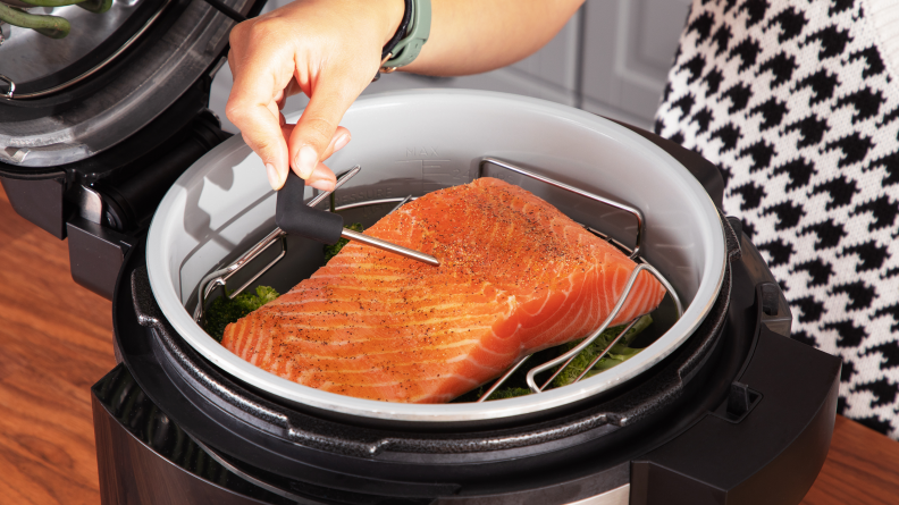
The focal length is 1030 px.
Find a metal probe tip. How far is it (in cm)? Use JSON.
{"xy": [389, 247], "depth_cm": 45.1}
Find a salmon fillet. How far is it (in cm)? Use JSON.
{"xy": [446, 303], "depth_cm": 45.3}
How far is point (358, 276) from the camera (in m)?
0.473
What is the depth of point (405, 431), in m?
0.350
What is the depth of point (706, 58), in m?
0.638
